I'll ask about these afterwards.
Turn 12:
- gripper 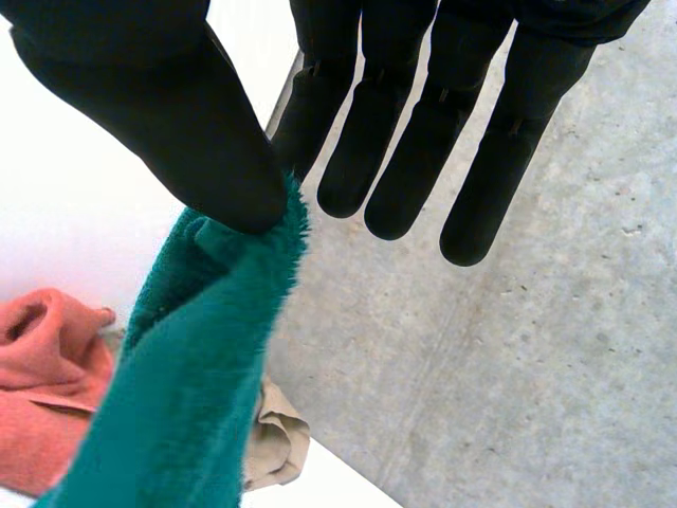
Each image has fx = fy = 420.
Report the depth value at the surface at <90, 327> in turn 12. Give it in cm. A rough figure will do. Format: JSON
{"value_cm": 64}

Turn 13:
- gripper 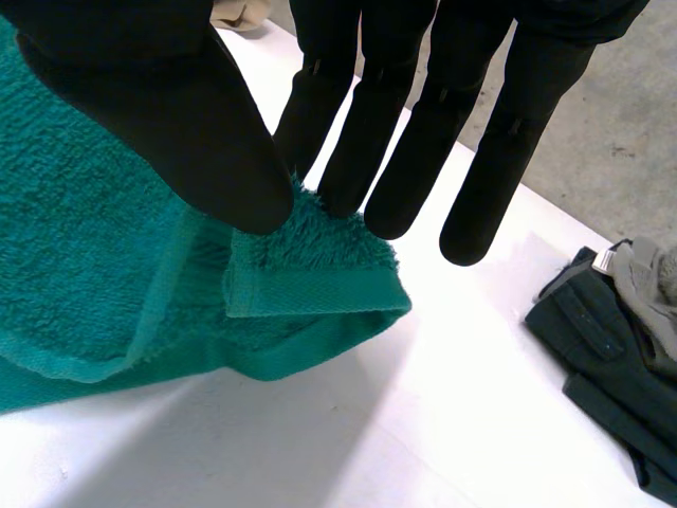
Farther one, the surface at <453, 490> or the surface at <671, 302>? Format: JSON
{"value": "surface at <671, 302>"}

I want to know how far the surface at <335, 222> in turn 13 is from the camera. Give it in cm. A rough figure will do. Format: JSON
{"value_cm": 14}

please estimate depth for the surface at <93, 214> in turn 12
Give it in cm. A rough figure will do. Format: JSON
{"value_cm": 66}

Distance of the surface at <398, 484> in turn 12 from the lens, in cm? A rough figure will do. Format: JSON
{"value_cm": 73}

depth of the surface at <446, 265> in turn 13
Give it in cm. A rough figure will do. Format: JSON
{"value_cm": 34}

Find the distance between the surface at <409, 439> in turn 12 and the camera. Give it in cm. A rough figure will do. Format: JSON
{"value_cm": 73}

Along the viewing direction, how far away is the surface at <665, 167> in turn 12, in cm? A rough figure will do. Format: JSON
{"value_cm": 61}

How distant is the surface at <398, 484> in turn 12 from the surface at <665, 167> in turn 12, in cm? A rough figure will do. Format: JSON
{"value_cm": 66}

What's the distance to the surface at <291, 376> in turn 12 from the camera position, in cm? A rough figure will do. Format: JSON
{"value_cm": 86}

